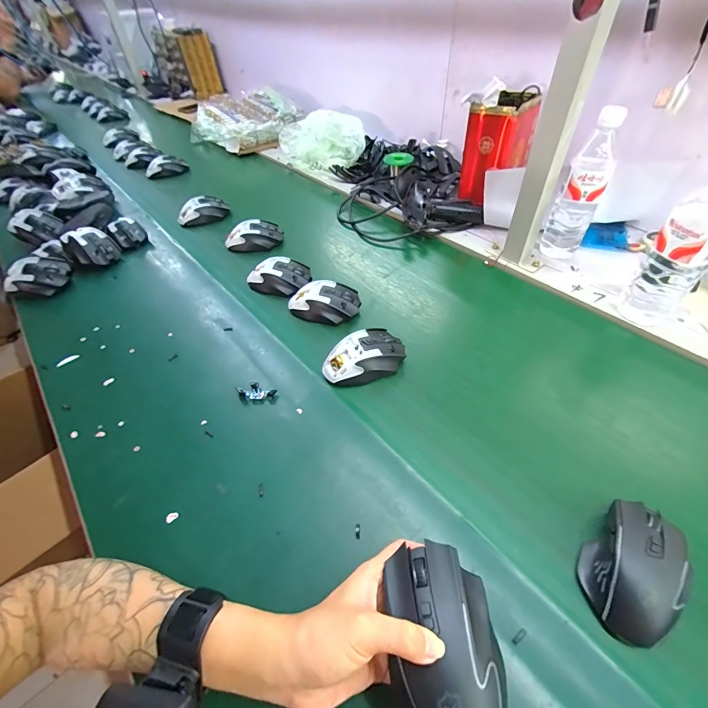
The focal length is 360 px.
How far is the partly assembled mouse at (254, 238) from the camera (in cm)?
74.1
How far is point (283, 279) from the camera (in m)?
0.624
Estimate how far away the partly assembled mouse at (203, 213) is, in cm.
83.5
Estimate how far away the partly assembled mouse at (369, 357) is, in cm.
49.9
